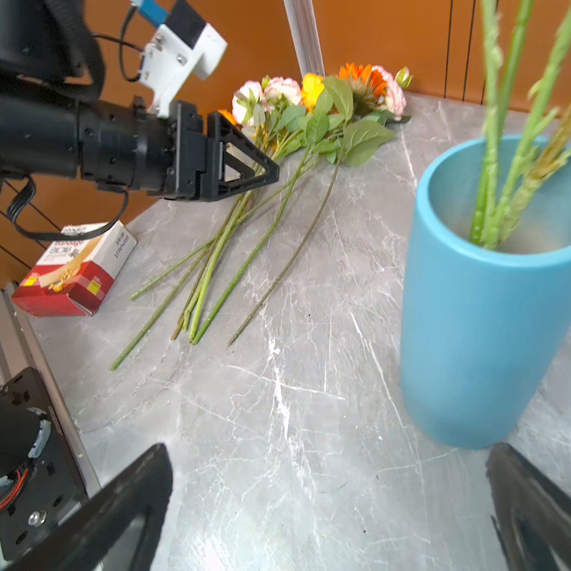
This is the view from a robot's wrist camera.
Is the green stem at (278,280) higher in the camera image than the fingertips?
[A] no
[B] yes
B
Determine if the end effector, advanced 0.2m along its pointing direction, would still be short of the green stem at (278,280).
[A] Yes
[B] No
A
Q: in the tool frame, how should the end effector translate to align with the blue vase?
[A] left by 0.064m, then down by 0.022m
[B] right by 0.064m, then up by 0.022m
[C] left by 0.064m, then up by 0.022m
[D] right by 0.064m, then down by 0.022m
B
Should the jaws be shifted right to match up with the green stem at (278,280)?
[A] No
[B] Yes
A
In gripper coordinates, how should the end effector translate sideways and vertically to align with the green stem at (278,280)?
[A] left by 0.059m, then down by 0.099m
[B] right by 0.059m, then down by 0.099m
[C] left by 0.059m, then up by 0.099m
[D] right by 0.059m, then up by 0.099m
A
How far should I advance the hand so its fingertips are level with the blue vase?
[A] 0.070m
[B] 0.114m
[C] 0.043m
C
